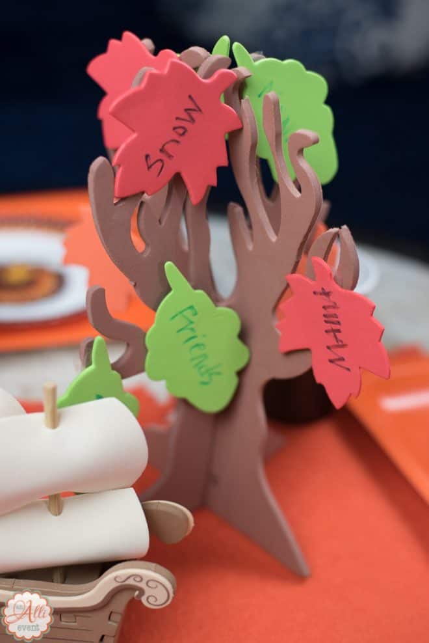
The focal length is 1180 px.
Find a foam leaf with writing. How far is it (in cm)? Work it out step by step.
Location: (195, 346)
Opposite edges: (168, 261), (216, 411)
Span in pixels = sqrt((216 - 168)^2 + (411 - 261)^2) = 157 px
Real span ≈ 7.2 cm
Depth = focal length * real span / span in pixels = 1180 * 7.2 / 157 = 54.1 cm
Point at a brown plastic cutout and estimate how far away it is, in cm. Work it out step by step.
Location: (257, 291)
Opposite edges: (225, 60), (233, 525)
Span in pixels = sqrt((233 - 225)^2 + (525 - 60)^2) = 465 px
Real span ≈ 21.3 cm
Depth = focal length * real span / span in pixels = 1180 * 21.3 / 465 = 54.1 cm
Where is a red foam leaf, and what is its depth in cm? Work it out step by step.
Location: (333, 332)
Opposite edges: (296, 274), (359, 391)
Span in pixels = sqrt((359 - 296)^2 + (391 - 274)^2) = 133 px
Real span ≈ 5.7 cm
Depth = focal length * real span / span in pixels = 1180 * 5.7 / 133 = 50.6 cm
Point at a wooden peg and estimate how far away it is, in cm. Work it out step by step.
Location: (54, 497)
Opposite edges: (49, 382), (58, 581)
Span in pixels = sqrt((58 - 49)^2 + (581 - 382)^2) = 199 px
Real span ≈ 7.9 cm
Depth = focal length * real span / span in pixels = 1180 * 7.9 / 199 = 46.8 cm
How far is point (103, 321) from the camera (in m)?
0.523
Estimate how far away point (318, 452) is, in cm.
65.5
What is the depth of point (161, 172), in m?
0.508
